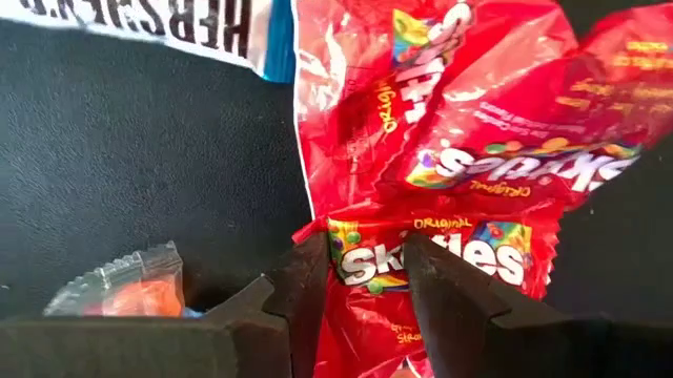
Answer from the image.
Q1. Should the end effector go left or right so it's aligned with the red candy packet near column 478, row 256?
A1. Right, that's it.

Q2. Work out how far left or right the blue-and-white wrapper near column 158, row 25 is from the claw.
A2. 2.0 in left to line up with the blue-and-white wrapper near column 158, row 25.

